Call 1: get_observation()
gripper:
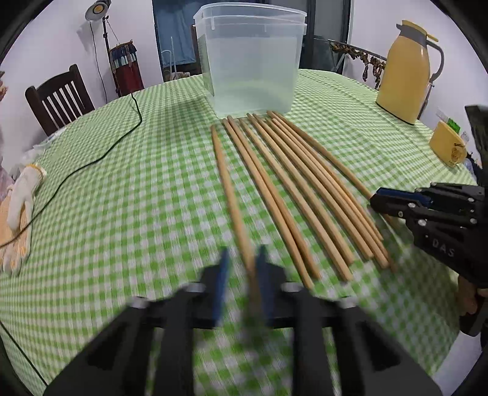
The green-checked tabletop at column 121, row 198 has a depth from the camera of 6.5 inches.
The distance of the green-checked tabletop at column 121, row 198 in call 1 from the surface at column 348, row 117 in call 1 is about 14.6 inches.
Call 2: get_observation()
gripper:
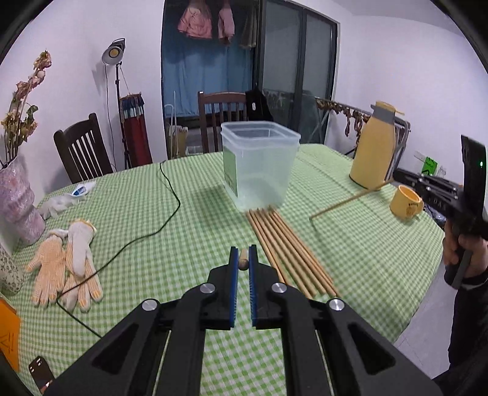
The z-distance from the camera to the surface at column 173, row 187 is 19.8 inches.
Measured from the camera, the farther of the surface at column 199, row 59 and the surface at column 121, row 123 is the surface at column 199, row 59.
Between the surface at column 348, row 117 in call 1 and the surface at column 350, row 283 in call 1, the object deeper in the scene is the surface at column 348, row 117 in call 1.
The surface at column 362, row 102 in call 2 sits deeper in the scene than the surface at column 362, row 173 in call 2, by 58.7 inches.
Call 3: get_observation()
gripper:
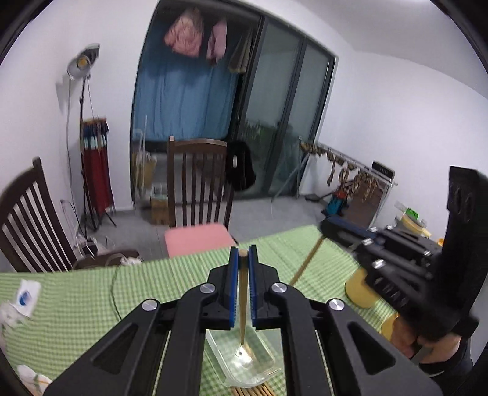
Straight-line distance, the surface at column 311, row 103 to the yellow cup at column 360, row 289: 94.9 inches.
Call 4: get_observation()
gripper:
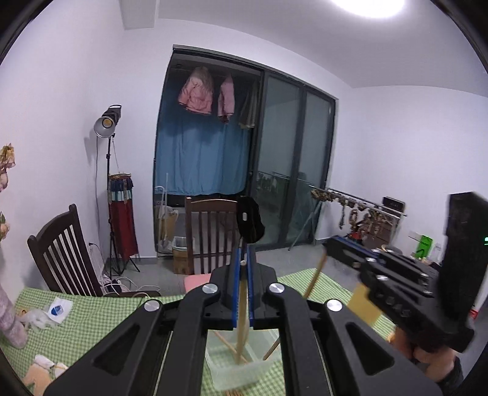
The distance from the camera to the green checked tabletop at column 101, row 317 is 15.1 inches.
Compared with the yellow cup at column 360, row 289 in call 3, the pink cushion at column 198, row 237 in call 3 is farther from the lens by 20.9 inches.
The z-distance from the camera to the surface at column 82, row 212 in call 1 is 6.0 inches.
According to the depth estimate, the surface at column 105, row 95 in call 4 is 42.3 inches from the camera.
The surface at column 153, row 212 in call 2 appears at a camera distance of 16.2 inches.
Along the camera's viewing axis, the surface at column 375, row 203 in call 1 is 5.8 inches out.
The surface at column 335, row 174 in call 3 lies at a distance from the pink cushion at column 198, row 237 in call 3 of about 72.8 inches.
